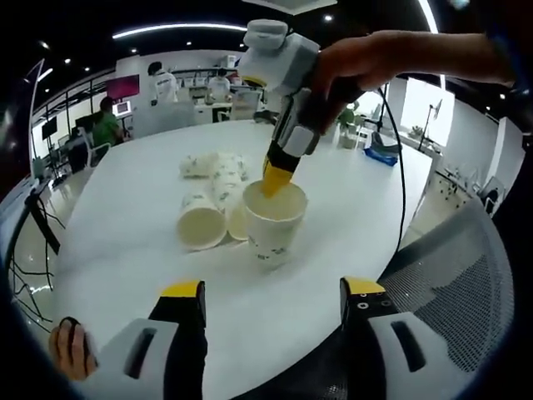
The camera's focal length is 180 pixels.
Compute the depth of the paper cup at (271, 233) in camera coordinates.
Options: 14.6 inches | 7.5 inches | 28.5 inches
7.5 inches

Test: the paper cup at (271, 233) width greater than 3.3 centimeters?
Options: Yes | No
Yes

